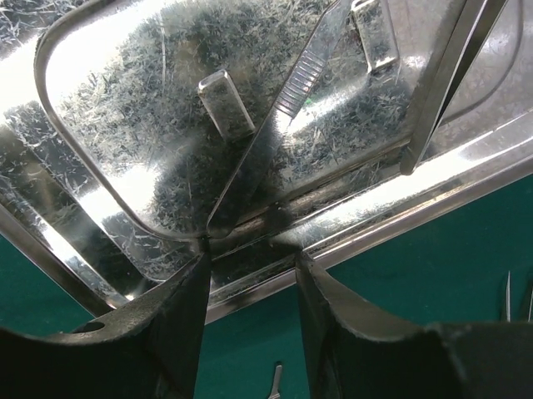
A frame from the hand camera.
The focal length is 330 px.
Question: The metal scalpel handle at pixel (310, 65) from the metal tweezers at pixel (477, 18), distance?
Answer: 2.5 inches

